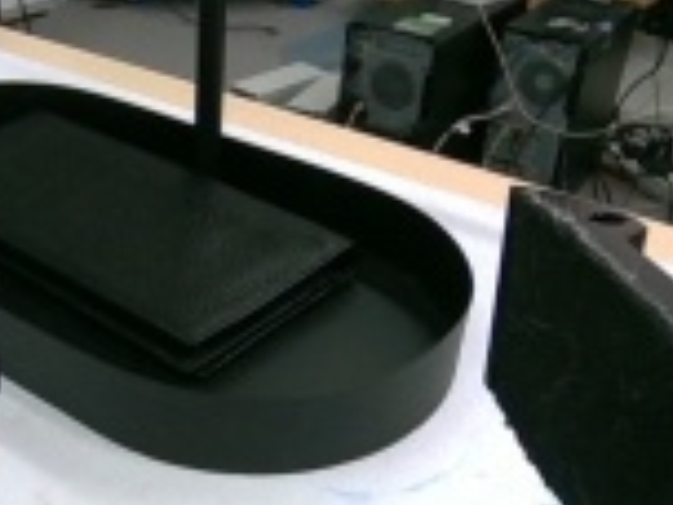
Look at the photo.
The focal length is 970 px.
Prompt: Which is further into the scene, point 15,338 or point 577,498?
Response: Point 15,338

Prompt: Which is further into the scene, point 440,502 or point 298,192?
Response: Point 298,192

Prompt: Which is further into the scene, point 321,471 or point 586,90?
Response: Point 586,90

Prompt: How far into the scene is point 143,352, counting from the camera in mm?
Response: 325 millimeters

